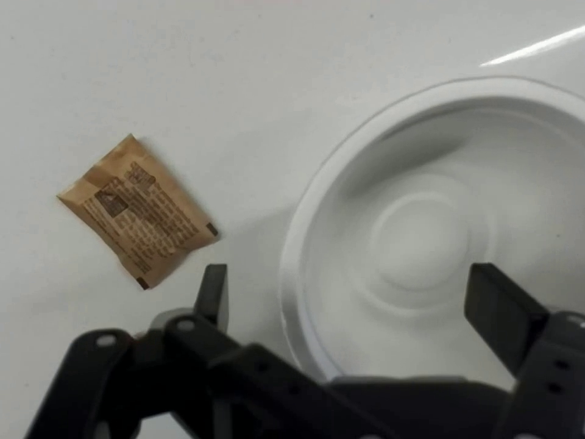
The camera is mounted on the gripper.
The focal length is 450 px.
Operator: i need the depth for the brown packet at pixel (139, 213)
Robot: 20.6 cm
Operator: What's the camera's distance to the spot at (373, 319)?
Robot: 24.3 cm
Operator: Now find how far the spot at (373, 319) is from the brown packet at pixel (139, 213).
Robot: 13.3 cm
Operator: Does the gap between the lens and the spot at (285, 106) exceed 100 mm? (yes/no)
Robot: yes
